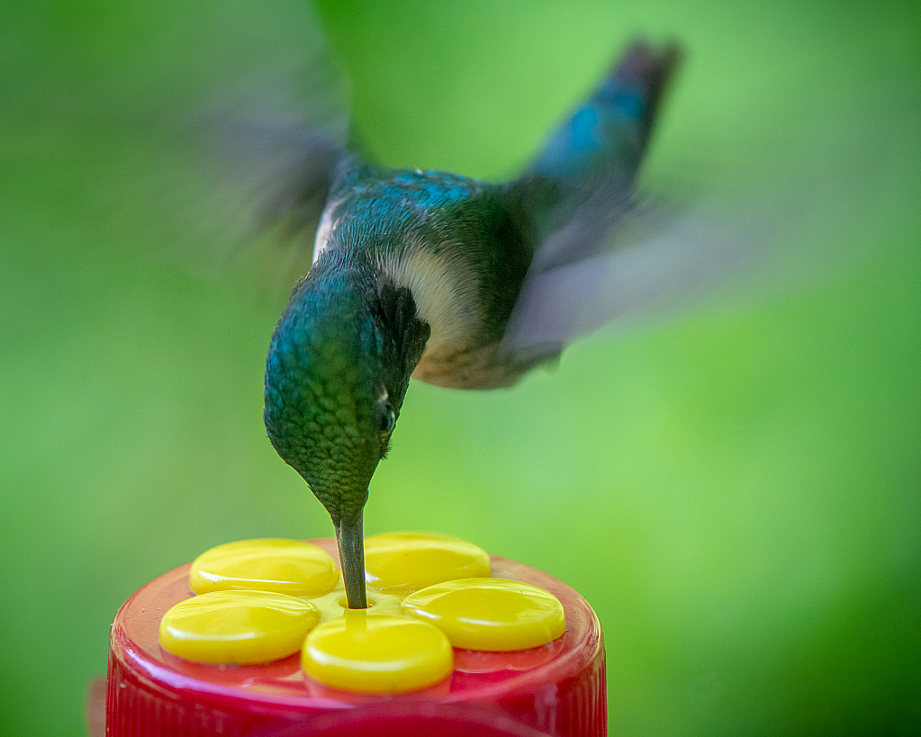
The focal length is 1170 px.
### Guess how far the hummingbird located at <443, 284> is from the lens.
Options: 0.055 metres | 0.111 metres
0.111 metres

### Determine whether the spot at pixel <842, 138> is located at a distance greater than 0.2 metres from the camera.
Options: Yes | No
No

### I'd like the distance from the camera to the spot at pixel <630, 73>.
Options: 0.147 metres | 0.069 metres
0.147 metres

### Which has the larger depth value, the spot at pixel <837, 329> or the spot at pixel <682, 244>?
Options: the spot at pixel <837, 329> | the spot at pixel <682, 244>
the spot at pixel <837, 329>

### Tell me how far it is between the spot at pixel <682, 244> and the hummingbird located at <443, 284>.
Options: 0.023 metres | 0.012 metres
0.023 metres

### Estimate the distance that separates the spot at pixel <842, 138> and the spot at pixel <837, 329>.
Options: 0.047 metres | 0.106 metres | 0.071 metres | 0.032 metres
0.047 metres

